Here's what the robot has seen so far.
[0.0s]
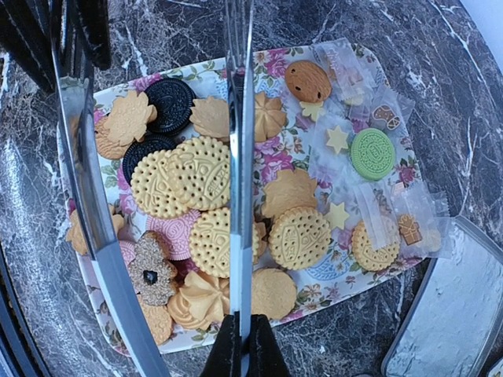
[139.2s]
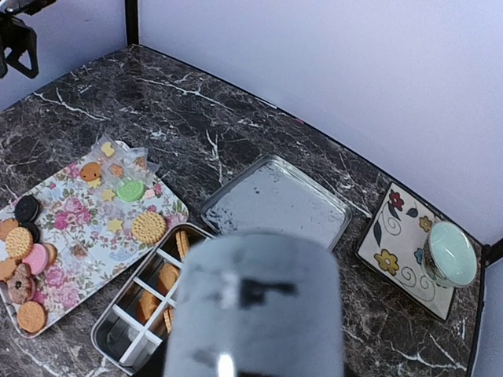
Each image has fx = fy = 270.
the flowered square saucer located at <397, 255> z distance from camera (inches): 15.2
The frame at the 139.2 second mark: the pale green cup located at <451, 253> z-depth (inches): 14.3
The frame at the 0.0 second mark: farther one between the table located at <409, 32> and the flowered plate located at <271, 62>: table
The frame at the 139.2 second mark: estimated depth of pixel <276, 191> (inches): 17.2
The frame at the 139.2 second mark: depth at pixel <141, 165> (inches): 15.5
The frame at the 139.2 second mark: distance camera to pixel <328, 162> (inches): 19.9
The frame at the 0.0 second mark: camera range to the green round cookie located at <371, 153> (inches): 8.3
